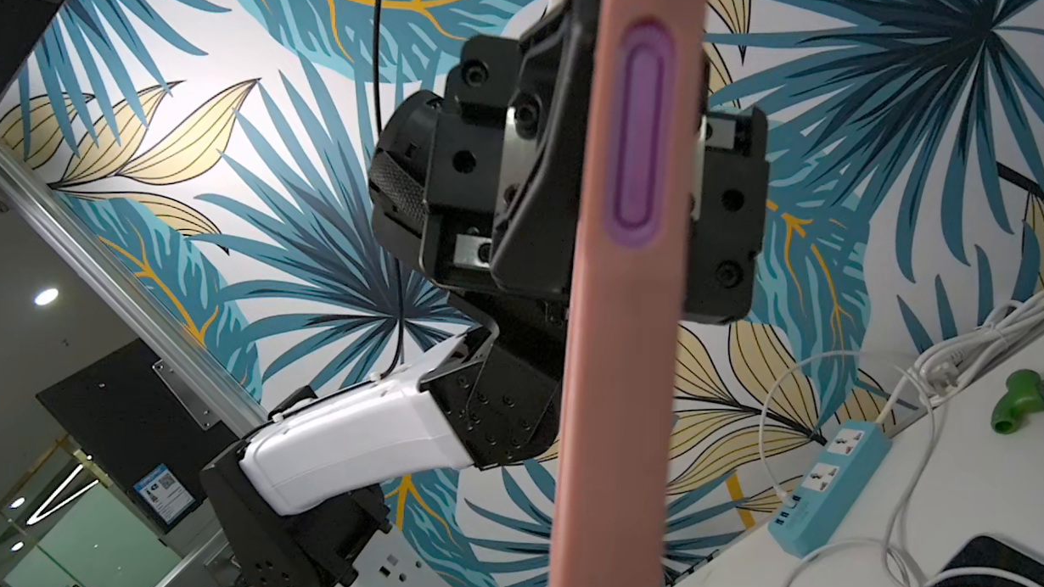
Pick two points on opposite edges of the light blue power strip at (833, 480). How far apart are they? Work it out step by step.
Actual span ≈ 16.3 cm
Opposite edges: (787, 551), (872, 423)
Span in pixels = sqrt((872 - 787)^2 + (551 - 423)^2) = 154 px
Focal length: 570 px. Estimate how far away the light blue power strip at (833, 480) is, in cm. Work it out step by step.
Distance = focal length * actual span / span in pixels = 570 * 16.3 / 154 = 60.3 cm
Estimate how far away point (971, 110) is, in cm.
61.2
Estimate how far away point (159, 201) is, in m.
0.69
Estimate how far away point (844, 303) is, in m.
0.68
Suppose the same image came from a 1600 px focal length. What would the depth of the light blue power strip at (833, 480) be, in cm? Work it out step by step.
Distance = focal length * actual span / span in pixels = 1600 * 16.3 / 154 = 169.4 cm
